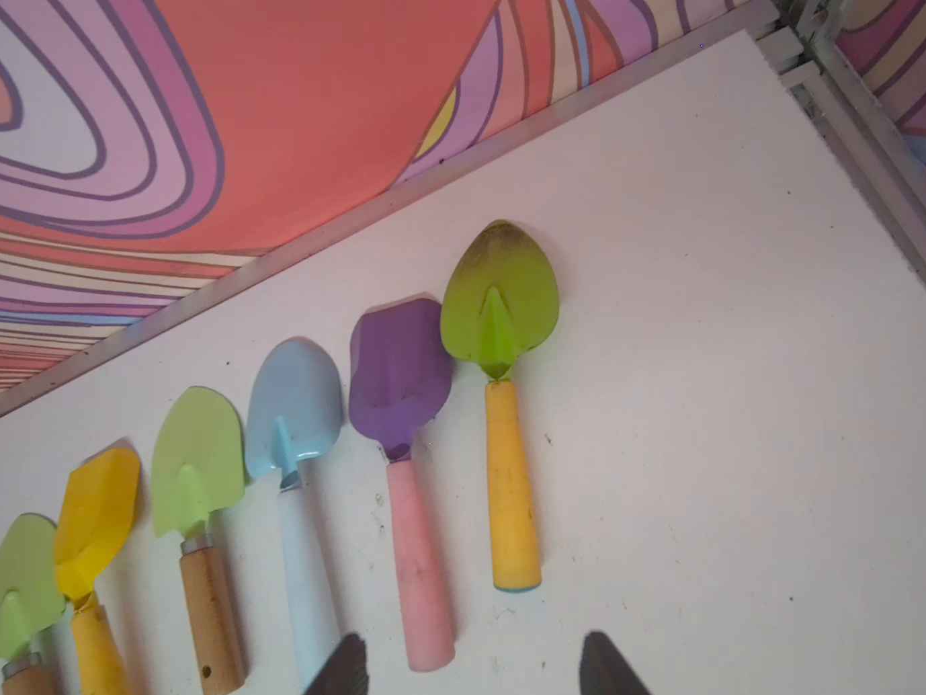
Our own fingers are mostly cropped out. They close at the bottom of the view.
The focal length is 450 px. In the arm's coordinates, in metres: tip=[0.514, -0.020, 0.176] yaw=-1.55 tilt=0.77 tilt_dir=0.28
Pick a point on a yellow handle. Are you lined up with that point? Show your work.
Yellow handle: pixel (517, 566)
Going straight down, the gripper lands at: (542, 588)
Offset right in the picture ≈ -0.011 m
Offset up in the picture ≈ 0.011 m
Picture right, in the arm's axes = (cos(yaw), sin(yaw)) = (cos(-1.55), sin(-1.55)) = (0.021, -1.000)
Picture up, in the arm's axes = (-sin(yaw), cos(yaw)) = (1.000, 0.021)
Move = offset right × picture right + offset up × picture up = -0.011 × (0.021, -1.000) + 0.011 × (1.000, 0.021) = (0.011, 0.011) m
New position = tip + move = (0.514, -0.020) + (0.011, 0.011) = (0.525, -0.009) m
Distance to move = √(0.011² + 0.011²) = 0.016 m
Lined up (within 0.02 m)? 0.016 < 0.02, so yes
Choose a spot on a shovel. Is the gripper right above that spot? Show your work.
Shovel: pixel (400, 376)
Going straight down, the gripper lands at: (542, 588)
Offset right in the picture ≈ -0.078 m
Offset up in the picture ≈ 0.110 m
Picture right, in the arm's axes = (cos(yaw), sin(yaw)) = (cos(-1.55), sin(-1.55)) = (0.021, -1.000)
Picture up, in the arm's axes = (-sin(yaw), cos(yaw)) = (1.000, 0.021)
Move = offset right × picture right + offset up × picture up = -0.078 × (0.021, -1.000) + 0.110 × (1.000, 0.021) = (0.108, 0.080) m
New position = tip + move = (0.514, -0.020) + (0.108, 0.080) = (0.622, 0.060) m
Distance to move = √(0.108² + 0.080²) = 0.134 m
Lined up (within 0.02 m)? 0.134 ≥ 0.02, so no
